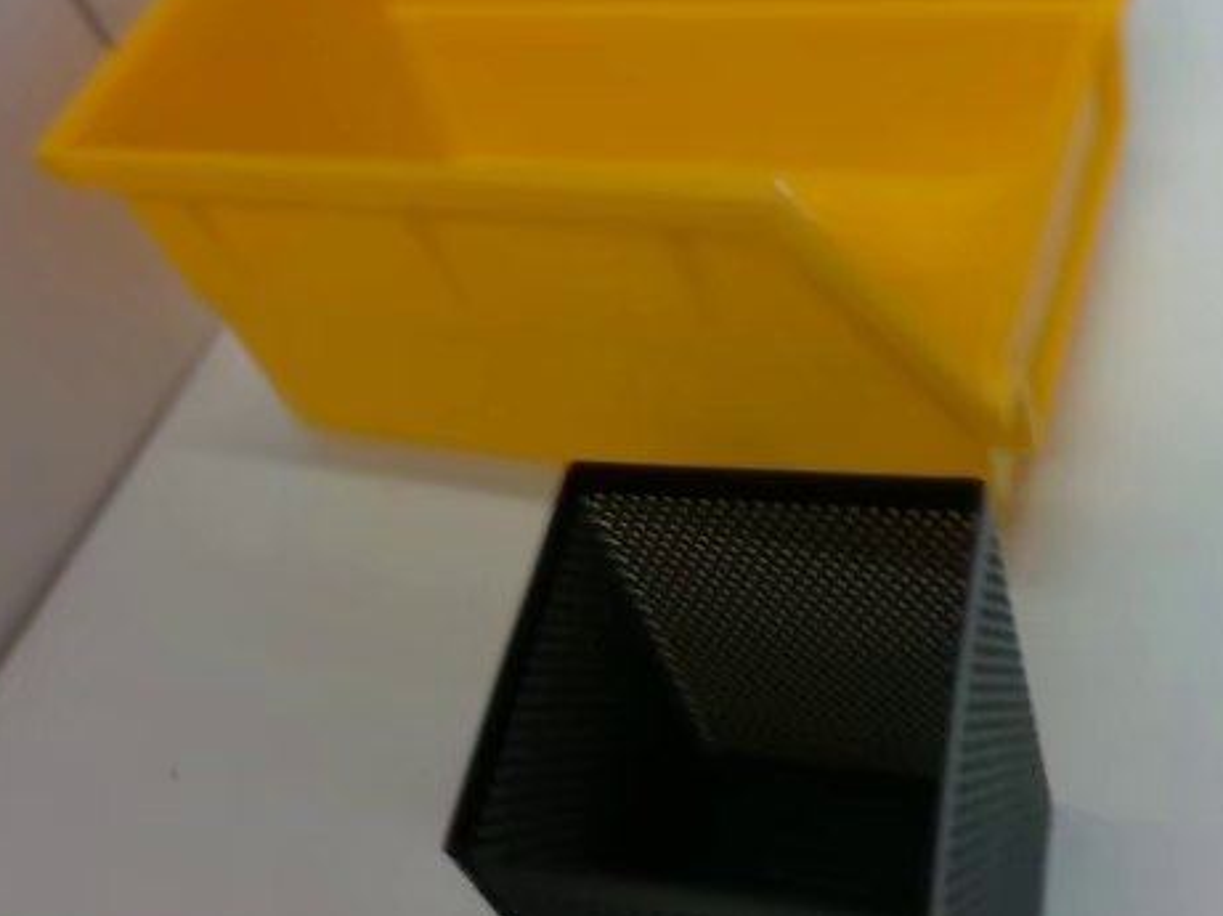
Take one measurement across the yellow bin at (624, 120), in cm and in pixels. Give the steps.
True span ≈ 25.0 cm
Edges: (95, 74), (1118, 133)
Apparent span = √((1118 - 95)² + (133 - 74)²) = 1025 px
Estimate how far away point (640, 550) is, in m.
0.293
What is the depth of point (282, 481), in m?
0.459
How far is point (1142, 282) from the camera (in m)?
0.415
